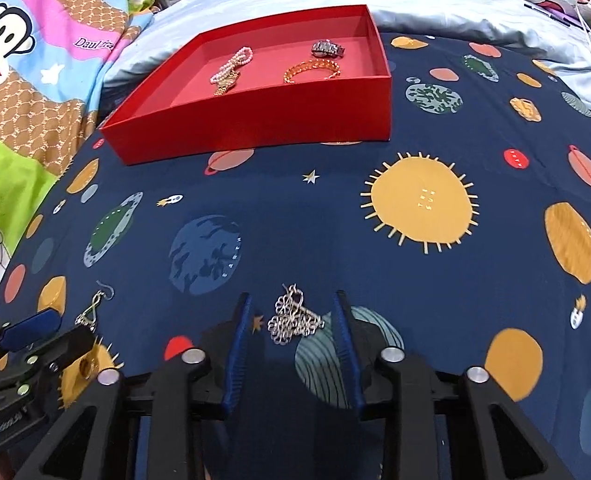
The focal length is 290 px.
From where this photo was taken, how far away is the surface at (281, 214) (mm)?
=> About 169 mm
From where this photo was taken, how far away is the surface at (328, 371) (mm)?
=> About 119 mm
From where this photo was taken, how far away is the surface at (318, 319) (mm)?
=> About 132 mm
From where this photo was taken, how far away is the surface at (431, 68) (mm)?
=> About 234 mm
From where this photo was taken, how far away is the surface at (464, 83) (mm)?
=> About 212 mm
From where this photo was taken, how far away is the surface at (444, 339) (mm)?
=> About 113 mm
